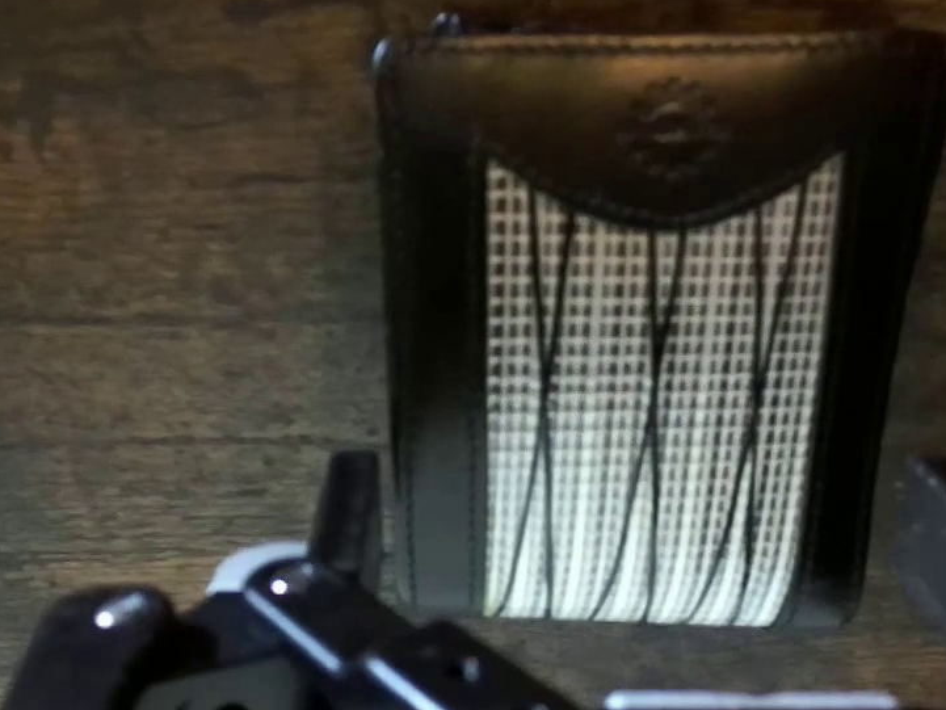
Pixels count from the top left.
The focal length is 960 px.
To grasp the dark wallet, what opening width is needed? roughly 88 millimeters
